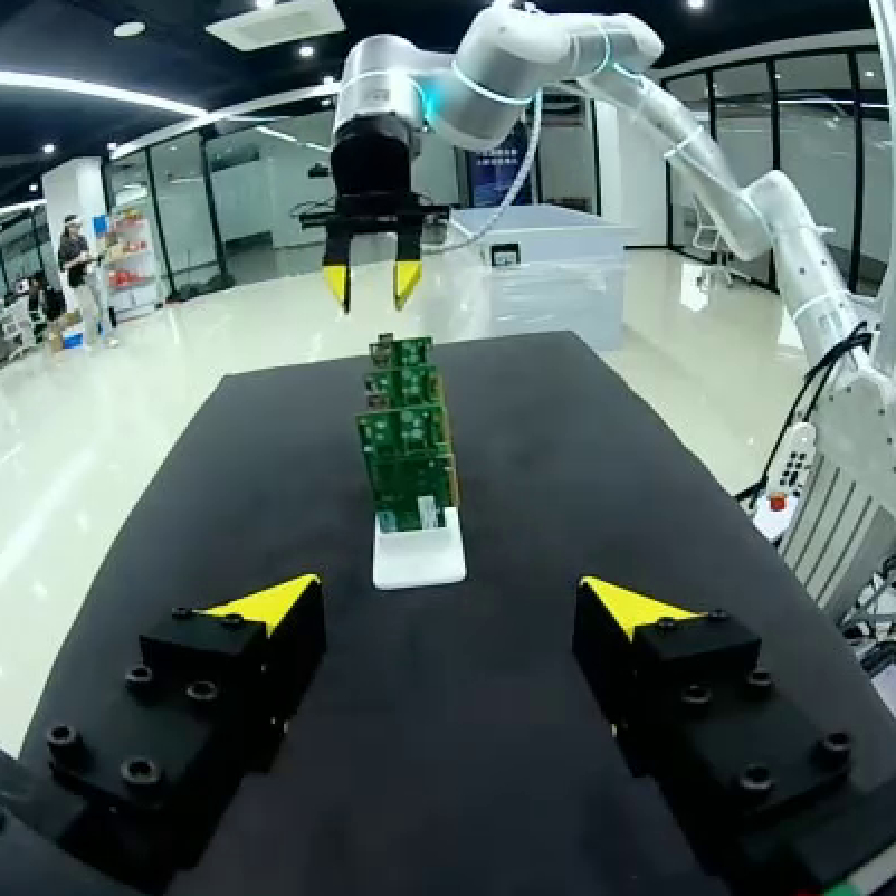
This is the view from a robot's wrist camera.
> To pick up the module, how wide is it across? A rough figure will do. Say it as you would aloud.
seven centimetres
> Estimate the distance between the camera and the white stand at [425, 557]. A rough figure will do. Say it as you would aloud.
forty centimetres
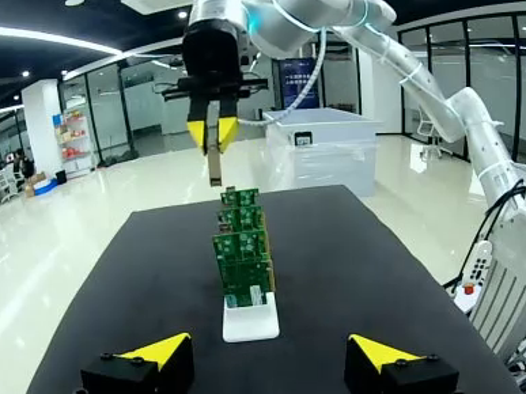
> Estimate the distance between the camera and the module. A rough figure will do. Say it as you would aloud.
thirty-five centimetres
